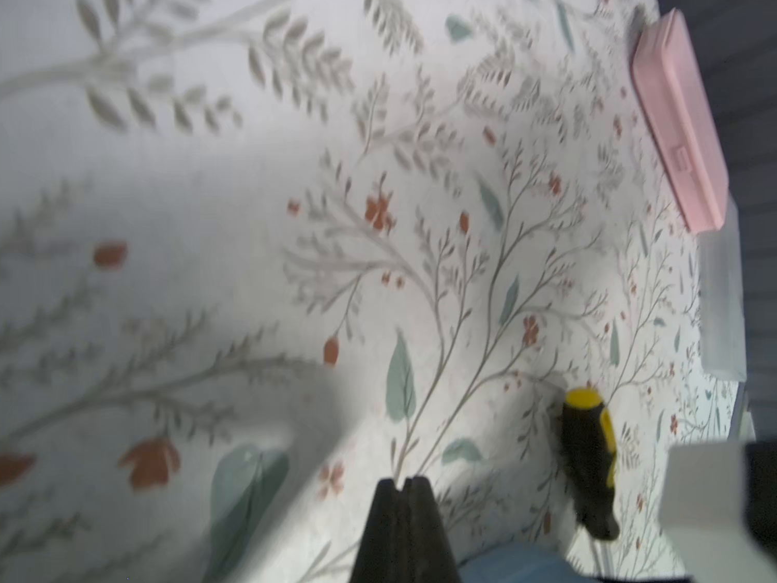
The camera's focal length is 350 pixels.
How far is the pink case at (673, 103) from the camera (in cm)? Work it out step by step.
Actual span ≈ 20.1 cm
Endpoints: (651, 24), (709, 231)
Span in pixels = √((709 - 651)² + (231 - 24)²) = 215 px
Distance = focal length · actual span / span in pixels = 350 · 20.1 / 215 = 32.7 cm
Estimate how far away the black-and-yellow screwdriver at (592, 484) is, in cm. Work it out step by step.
Actual span ≈ 8.5 cm
Endpoints: (579, 387), (600, 540)
Span in pixels = √((600 - 579)² + (540 - 387)²) = 154 px
Distance = focal length · actual span / span in pixels = 350 · 8.5 / 154 = 19.3 cm
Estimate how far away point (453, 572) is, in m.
0.064
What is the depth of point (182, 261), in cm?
8.9
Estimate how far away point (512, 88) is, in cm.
19.0
